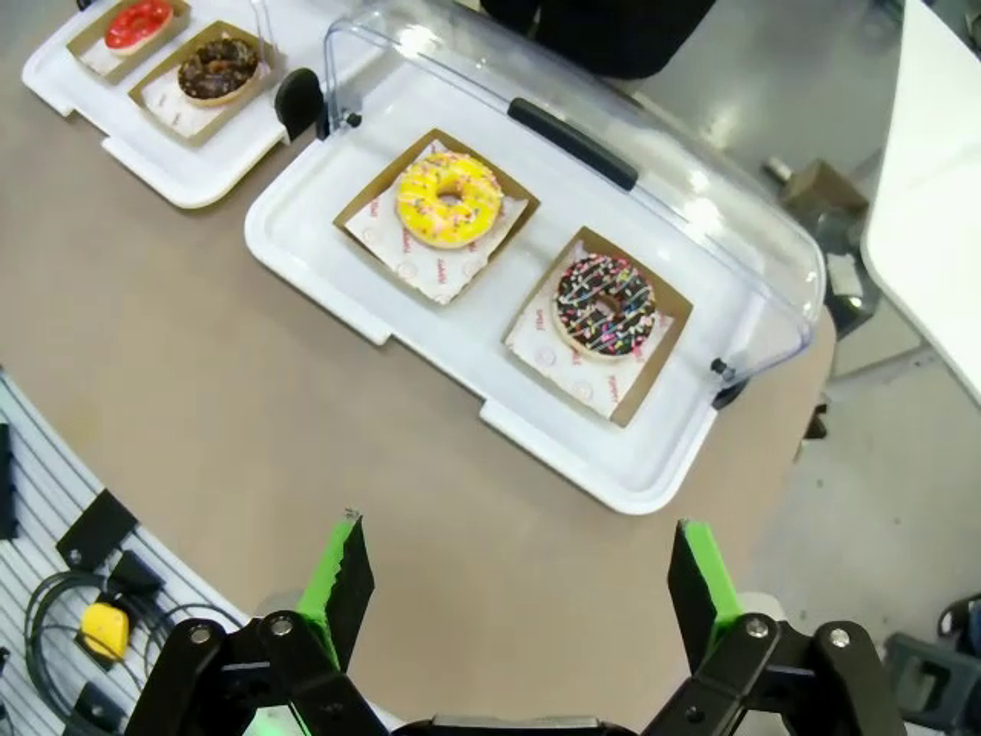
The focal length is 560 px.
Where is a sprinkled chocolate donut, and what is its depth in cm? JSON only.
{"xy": [604, 298], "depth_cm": 48.5}
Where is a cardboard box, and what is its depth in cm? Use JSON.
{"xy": [94, 34], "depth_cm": 47.9}
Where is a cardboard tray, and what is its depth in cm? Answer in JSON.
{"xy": [219, 29], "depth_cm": 50.1}
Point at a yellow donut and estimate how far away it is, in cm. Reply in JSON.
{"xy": [440, 223], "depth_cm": 47.0}
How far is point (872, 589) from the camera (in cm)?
147.3
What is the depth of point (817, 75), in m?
1.932
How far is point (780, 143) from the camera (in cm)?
177.5
